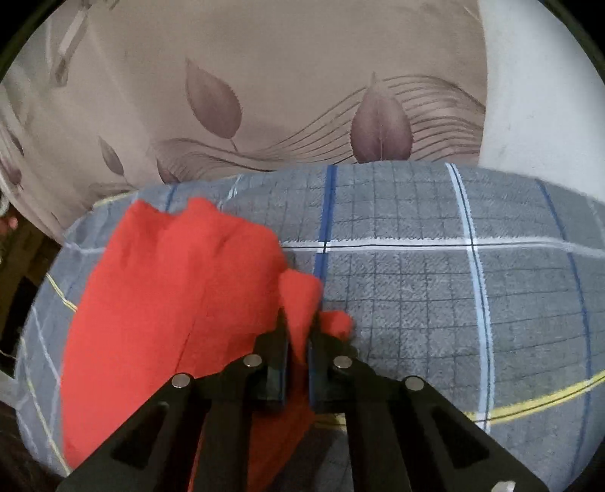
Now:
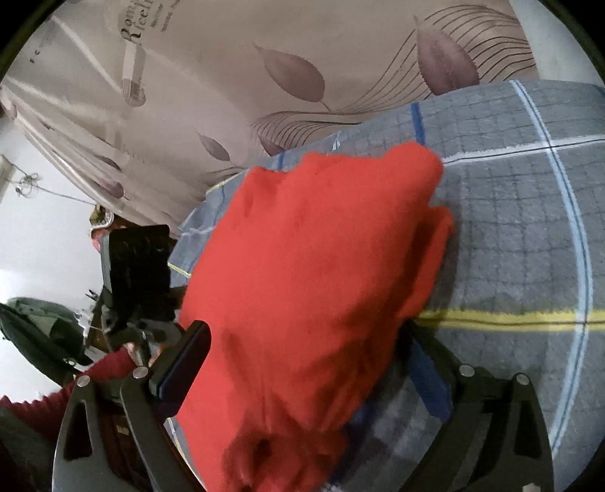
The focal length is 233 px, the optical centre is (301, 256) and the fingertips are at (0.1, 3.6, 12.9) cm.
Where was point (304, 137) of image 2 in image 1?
[202, 171]
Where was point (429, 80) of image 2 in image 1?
[356, 142]
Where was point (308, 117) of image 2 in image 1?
[212, 152]
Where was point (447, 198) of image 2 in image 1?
[347, 293]
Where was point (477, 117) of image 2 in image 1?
[398, 198]
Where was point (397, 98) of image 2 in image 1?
[314, 153]
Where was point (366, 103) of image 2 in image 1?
[277, 151]
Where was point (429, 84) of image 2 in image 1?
[354, 147]
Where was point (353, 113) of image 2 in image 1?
[260, 159]
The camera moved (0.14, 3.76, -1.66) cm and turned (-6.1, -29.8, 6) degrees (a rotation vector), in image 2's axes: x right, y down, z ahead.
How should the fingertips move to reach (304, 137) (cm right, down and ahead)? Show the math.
Same point in image 1: (202, 171)
Lens distortion: too large to triangulate
Estimated depth ≈ 29.0 cm
Right of the camera ≈ 0.3 cm
Down from the camera ≈ -16.5 cm
From the fingertips = (right, down, depth) - fingertips = (0.3, -16.5, 29.0) - (0.1, 3.6, 12.9) = (0.2, -20.1, 16.1) cm
Between the fingers? no
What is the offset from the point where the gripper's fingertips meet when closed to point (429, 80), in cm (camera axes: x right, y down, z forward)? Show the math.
Same point in image 1: (356, 142)
Lens distortion: too large to triangulate
Estimated depth ≈ 14.7 cm
Right of the camera ≈ 12.1 cm
Down from the camera ≈ -16.8 cm
From the fingertips = (right, down, depth) - fingertips = (12.1, -16.8, 14.7) - (0.1, 3.6, 12.9) = (12.0, -20.4, 1.8) cm
Between the fingers? no
